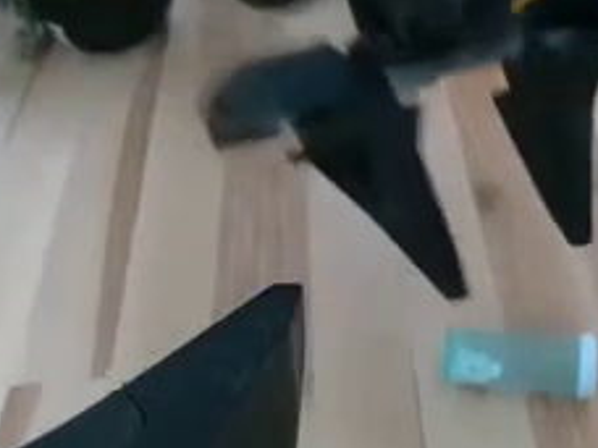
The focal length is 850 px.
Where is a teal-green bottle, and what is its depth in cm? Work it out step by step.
Location: (523, 362)
Edge pixels: (519, 394), (523, 331)
Span in pixels = √((523 − 519)² + (394 − 331)²) = 63 px
Actual span ≈ 2.6 cm
Depth = focal length × actual span ÷ span in pixels = 850 × 2.6 ÷ 63 = 35.1 cm
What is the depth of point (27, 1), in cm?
53.7
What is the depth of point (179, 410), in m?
0.07
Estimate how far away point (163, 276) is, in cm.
41.8
